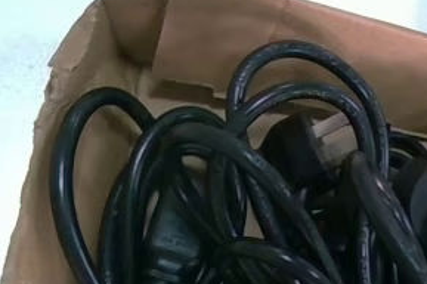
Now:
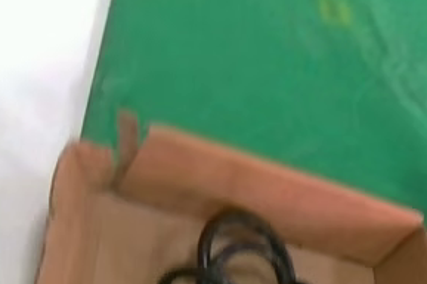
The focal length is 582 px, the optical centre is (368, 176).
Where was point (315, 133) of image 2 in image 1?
out of view
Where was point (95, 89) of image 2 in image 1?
out of view
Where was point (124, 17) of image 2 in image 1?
out of view
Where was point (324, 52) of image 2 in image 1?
out of view
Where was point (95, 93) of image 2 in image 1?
out of view
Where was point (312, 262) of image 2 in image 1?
out of view
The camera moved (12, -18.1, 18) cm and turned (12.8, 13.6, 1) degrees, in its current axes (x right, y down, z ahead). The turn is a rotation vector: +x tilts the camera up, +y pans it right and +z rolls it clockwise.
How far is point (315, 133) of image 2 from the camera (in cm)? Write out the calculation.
In image 1: out of view, so can't triangulate
Depth ≈ 41.5 cm
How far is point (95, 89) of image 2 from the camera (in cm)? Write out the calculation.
In image 1: out of view, so can't triangulate
Depth ≈ 32.8 cm
